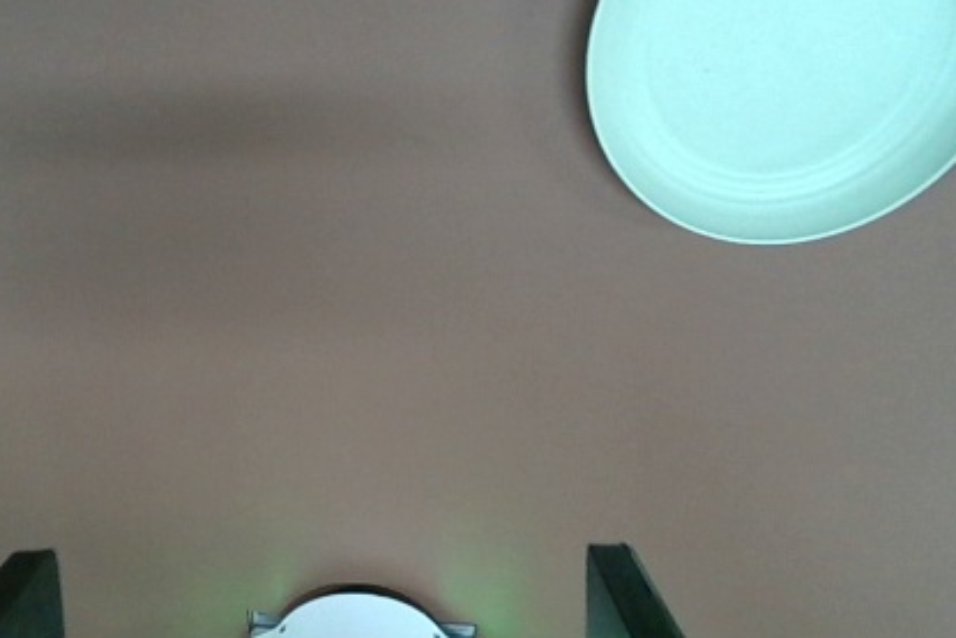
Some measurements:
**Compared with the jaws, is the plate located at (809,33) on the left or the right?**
Right.

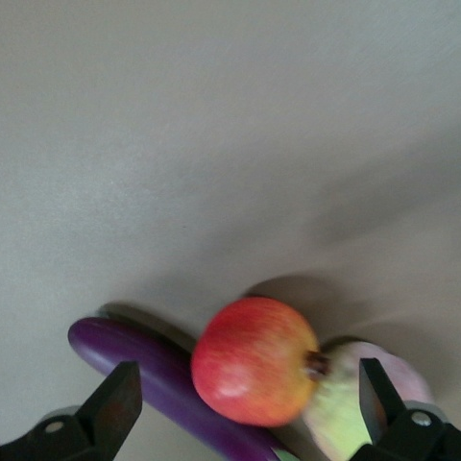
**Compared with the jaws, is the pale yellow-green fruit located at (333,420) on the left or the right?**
Right.

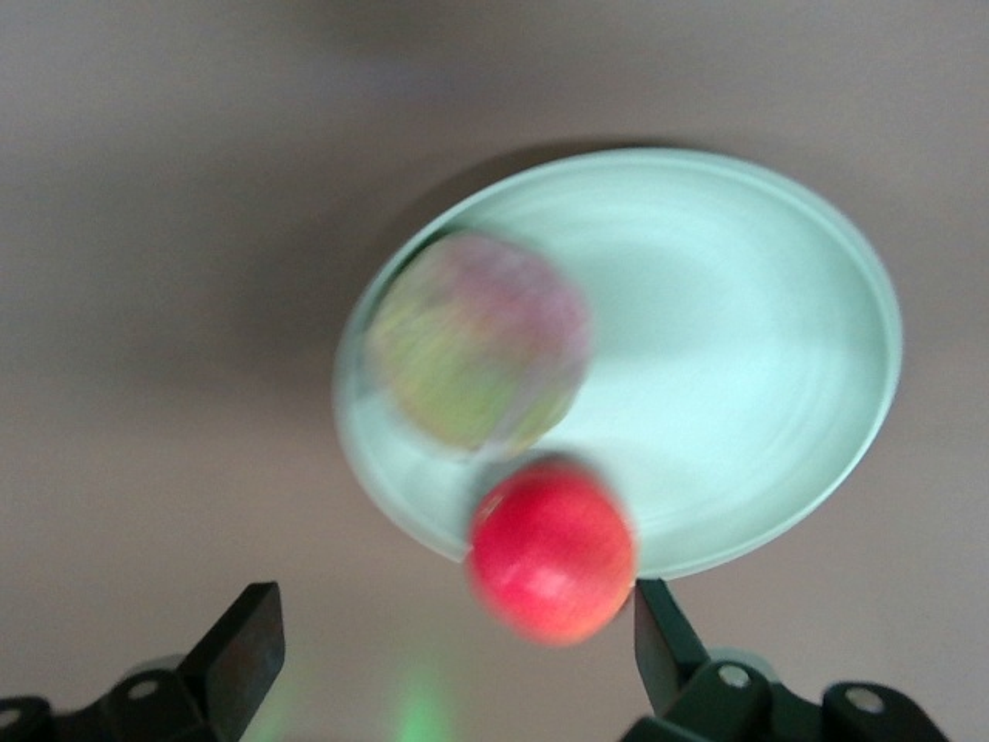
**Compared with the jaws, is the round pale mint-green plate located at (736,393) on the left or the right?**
Right.

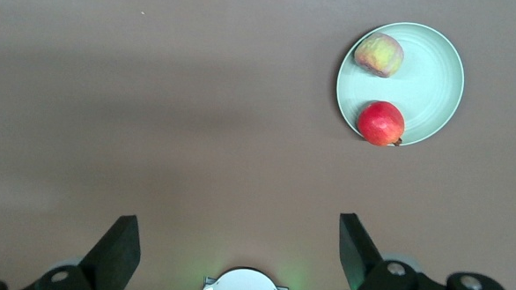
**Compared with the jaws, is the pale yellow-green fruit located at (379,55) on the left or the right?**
Right.

